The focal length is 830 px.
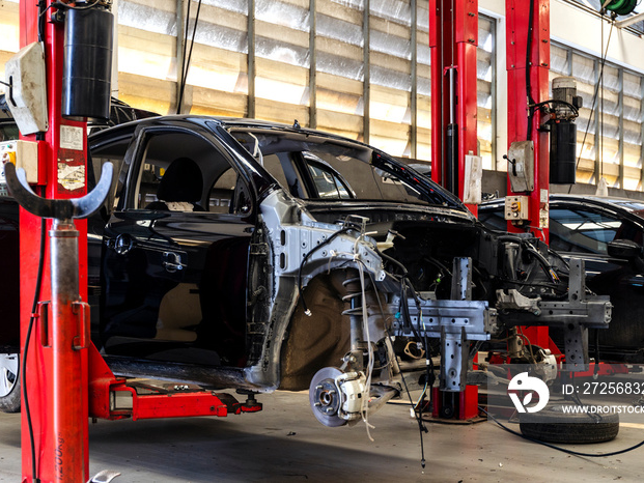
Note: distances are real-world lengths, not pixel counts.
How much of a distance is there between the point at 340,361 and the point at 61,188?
166 centimetres

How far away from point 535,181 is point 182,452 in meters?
3.46

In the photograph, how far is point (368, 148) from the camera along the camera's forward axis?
16.5 feet

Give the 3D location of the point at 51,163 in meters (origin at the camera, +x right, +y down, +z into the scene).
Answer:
(-1.22, -0.35, 3.72)

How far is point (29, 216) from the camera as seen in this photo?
12.5 feet

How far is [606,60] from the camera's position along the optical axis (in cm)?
1822

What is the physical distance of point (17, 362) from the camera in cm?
506

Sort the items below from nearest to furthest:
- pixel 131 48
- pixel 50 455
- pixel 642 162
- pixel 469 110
pixel 50 455 < pixel 469 110 < pixel 131 48 < pixel 642 162

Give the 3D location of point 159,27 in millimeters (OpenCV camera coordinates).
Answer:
(-1960, -2579, 9941)

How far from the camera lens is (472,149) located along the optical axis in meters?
6.20

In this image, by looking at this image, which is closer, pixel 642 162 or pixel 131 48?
pixel 131 48

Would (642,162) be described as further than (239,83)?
Yes

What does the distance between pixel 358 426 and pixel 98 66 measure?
11.5 feet

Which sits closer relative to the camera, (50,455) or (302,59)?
(50,455)

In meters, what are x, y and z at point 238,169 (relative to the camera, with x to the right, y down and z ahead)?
(-0.42, -0.36, 4.14)

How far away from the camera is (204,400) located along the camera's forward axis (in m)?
4.23

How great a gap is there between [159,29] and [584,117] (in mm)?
11039

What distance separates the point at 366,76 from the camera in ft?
41.4

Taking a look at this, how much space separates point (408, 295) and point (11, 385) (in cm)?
277

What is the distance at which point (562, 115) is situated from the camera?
21.6 ft

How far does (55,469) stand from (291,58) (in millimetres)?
8746

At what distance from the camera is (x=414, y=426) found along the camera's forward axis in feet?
19.6

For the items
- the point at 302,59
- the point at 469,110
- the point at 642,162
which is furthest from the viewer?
the point at 642,162
